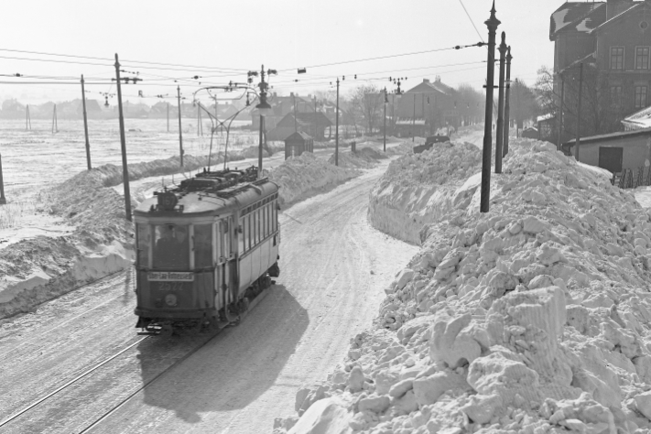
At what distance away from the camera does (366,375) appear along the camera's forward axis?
986 cm

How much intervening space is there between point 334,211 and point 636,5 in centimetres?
3258

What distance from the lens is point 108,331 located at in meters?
16.8

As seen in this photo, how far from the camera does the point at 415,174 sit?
3392 centimetres

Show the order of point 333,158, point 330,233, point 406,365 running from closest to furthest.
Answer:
point 406,365 < point 330,233 < point 333,158

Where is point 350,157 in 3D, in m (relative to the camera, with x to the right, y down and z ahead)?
(2.11, -5.04, 65.43)

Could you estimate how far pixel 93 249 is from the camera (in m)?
23.2

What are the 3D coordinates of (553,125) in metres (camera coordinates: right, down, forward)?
(18.78, -7.50, 63.37)

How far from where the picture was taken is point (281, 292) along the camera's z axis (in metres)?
20.9

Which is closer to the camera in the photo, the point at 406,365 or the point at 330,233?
the point at 406,365

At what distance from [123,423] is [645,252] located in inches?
429

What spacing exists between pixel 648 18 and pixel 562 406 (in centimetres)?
5543

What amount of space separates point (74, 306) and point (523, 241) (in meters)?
11.1

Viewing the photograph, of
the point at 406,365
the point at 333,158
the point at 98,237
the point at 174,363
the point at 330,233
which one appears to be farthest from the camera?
the point at 333,158

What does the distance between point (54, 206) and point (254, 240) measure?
22.8 meters

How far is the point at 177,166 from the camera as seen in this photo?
6146 centimetres

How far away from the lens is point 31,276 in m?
19.7

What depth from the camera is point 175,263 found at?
1565 centimetres

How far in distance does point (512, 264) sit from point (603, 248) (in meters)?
3.25

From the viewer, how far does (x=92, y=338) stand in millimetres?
16282

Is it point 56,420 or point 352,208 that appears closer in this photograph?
point 56,420

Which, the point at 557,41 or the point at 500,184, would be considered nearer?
the point at 500,184

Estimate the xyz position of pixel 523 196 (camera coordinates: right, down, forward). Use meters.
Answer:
(4.75, -0.49, 18.45)
